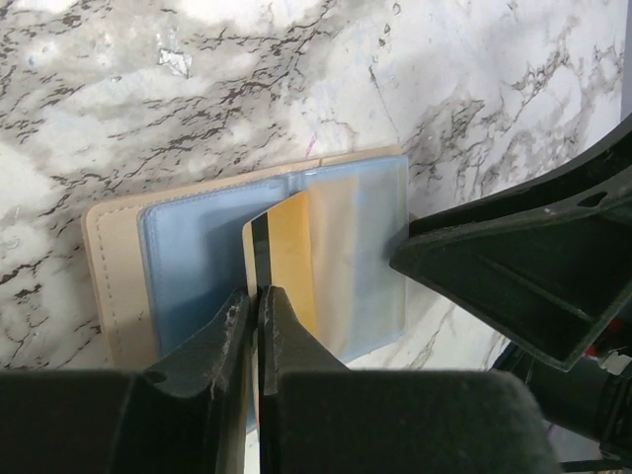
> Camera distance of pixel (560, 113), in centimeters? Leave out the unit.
36.9
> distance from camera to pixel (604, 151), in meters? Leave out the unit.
0.189
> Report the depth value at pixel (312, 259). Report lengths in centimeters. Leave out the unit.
17.9
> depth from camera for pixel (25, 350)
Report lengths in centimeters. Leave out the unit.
11.6
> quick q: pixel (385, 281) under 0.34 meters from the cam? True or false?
True.
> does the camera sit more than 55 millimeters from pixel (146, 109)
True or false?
True.
